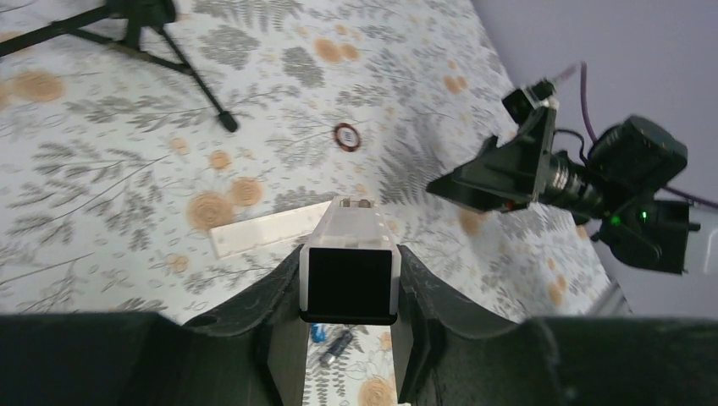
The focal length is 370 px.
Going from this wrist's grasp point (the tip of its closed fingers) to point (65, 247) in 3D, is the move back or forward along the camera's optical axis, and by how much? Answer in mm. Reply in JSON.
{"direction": "forward", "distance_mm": 108}

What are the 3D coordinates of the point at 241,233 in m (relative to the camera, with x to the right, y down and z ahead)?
(-0.110, 0.025, 0.335)

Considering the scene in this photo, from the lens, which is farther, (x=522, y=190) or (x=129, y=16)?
(x=522, y=190)

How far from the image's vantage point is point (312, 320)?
0.350ft

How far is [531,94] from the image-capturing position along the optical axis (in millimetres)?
415

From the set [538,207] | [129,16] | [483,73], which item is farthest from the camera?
[483,73]

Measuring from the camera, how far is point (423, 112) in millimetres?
573

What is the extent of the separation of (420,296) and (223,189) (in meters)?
0.29

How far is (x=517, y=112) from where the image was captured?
43.5 centimetres

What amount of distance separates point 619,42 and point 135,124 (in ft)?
2.67

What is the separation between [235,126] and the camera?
360 millimetres

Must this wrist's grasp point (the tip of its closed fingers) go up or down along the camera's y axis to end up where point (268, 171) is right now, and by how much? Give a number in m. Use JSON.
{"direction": "up", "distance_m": 0.055}

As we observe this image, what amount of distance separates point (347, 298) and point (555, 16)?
0.87m

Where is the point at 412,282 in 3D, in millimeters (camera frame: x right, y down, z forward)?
(15, 21, 102)

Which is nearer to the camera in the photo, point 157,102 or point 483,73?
point 157,102

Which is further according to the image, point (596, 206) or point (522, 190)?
point (596, 206)

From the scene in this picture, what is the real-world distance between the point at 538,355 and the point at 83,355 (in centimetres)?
4.4

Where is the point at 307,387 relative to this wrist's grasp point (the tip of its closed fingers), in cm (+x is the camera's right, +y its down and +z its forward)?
(-4.5, 14.2, 17.3)

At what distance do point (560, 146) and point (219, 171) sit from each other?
73.1 centimetres

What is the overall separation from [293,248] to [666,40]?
743 mm

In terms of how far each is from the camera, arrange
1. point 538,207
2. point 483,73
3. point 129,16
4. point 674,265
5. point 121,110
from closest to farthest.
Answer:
point 129,16 < point 121,110 < point 674,265 < point 538,207 < point 483,73

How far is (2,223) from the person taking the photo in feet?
0.80

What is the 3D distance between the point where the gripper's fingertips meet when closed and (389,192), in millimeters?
321

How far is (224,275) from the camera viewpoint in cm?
31.4

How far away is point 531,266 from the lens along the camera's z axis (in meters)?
0.60

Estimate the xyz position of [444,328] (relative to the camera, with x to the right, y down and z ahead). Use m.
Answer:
(0.015, 0.022, 0.066)

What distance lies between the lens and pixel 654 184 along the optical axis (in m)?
0.36
